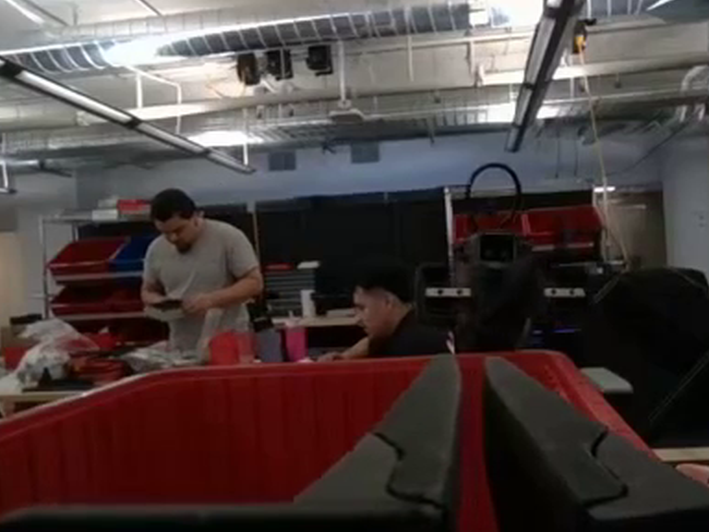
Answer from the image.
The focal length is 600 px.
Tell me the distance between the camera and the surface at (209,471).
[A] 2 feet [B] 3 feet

[A]

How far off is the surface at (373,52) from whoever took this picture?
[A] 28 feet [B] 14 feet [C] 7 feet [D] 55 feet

[B]

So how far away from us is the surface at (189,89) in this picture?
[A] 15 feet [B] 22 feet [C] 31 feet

[A]

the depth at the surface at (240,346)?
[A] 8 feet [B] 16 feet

[A]

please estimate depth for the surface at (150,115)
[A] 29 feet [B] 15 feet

[B]

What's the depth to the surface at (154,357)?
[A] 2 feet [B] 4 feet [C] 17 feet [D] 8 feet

[D]

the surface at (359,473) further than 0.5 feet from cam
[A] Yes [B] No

[B]

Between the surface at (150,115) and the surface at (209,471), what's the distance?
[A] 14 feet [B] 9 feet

[A]

